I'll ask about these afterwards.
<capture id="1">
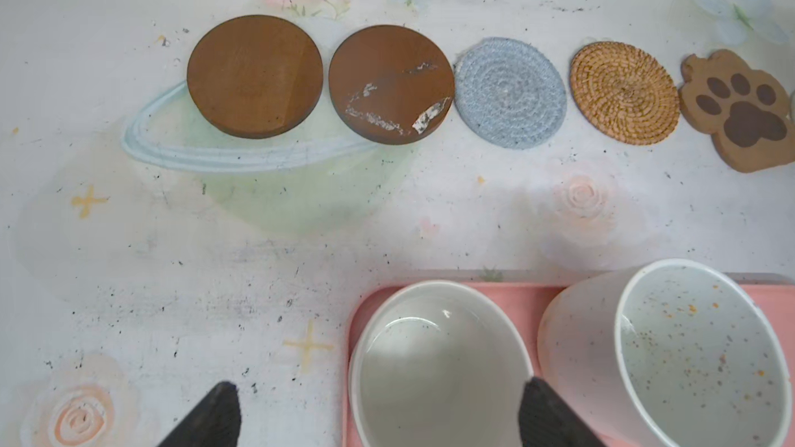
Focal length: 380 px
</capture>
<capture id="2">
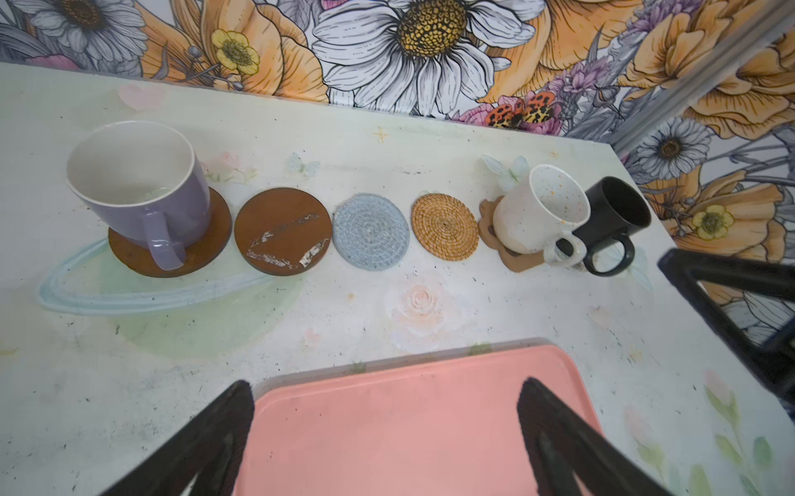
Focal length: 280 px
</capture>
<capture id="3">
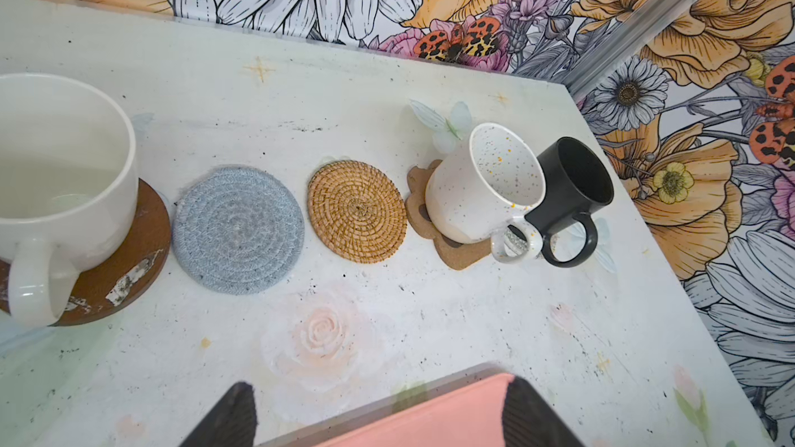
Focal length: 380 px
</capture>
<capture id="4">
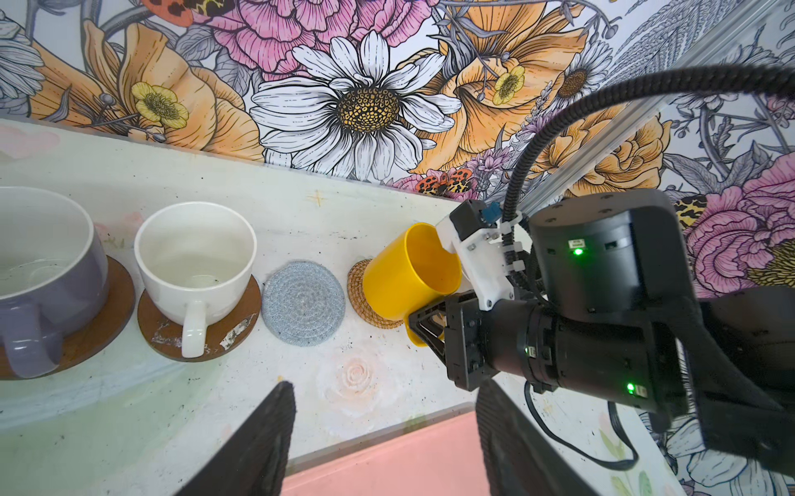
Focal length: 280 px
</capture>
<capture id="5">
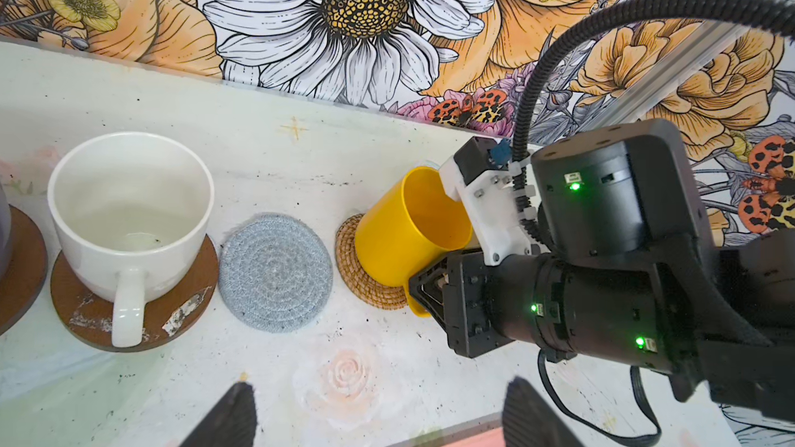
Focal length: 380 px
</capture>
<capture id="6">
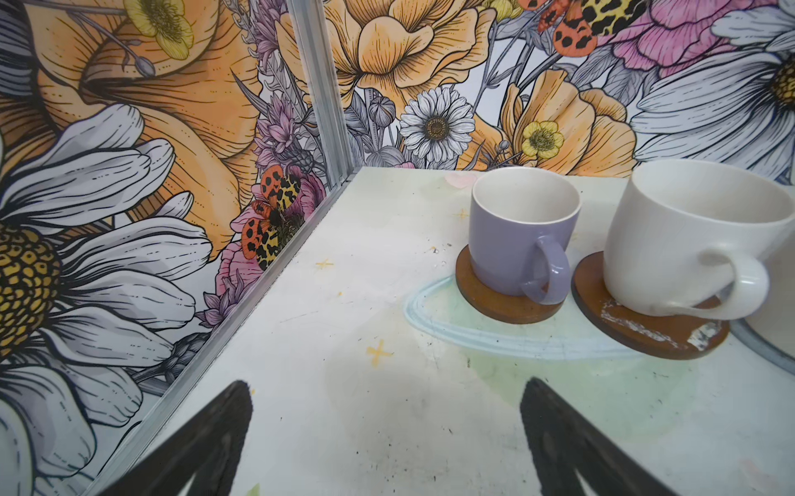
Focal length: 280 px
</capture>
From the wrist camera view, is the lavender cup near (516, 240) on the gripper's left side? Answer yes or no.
No

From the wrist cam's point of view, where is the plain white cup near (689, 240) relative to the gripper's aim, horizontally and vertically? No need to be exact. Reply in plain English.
The offset is 20 centimeters right and 1 centimeter up.

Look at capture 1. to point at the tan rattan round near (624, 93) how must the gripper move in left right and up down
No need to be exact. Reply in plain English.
Shift 23 centimeters right and 0 centimeters up.

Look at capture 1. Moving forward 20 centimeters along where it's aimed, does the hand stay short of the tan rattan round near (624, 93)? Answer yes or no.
Yes

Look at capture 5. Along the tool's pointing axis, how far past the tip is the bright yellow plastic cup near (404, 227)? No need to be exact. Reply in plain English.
21 centimeters along the approach axis.

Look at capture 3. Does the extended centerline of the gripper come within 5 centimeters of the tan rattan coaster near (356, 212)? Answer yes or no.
No

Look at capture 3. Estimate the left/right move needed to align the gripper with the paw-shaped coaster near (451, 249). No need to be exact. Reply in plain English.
Roughly 8 centimeters right for the paw-shaped coaster near (451, 249).

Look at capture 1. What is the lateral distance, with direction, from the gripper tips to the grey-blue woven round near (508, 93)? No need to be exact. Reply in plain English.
Something like 12 centimeters right.

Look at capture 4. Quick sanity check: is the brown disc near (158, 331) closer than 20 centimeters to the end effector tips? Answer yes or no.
No

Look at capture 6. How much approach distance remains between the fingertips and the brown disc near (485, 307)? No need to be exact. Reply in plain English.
15 centimeters.

